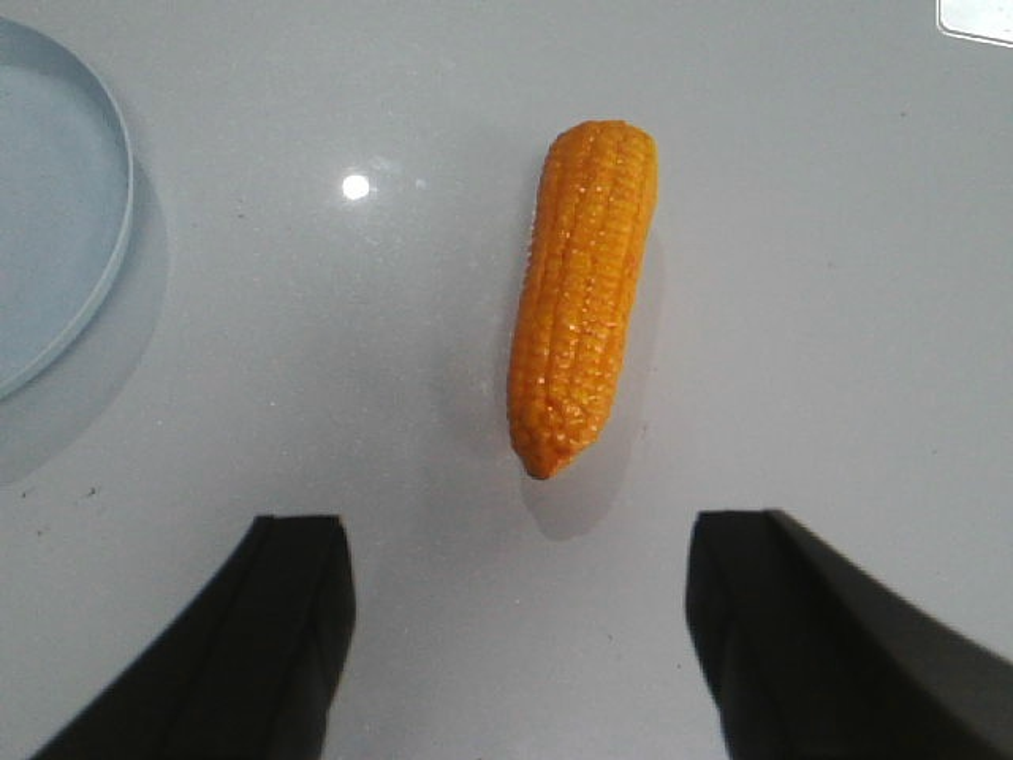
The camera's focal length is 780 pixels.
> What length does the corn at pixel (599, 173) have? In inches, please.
5.2 in.
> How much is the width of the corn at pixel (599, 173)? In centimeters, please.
3.8 cm.
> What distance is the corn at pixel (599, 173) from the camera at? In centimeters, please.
27.9 cm.
